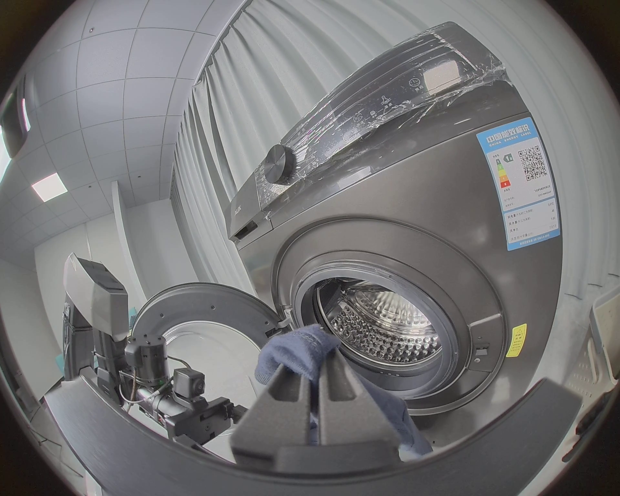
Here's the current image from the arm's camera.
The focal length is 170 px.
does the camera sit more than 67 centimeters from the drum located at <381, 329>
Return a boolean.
false
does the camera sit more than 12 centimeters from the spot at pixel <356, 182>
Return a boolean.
true
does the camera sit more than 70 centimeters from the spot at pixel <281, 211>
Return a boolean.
false
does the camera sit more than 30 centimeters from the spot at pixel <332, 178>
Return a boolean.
false
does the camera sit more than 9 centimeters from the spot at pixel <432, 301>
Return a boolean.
true
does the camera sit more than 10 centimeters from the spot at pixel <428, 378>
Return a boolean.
true
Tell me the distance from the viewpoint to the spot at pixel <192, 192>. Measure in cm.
179.3 centimeters
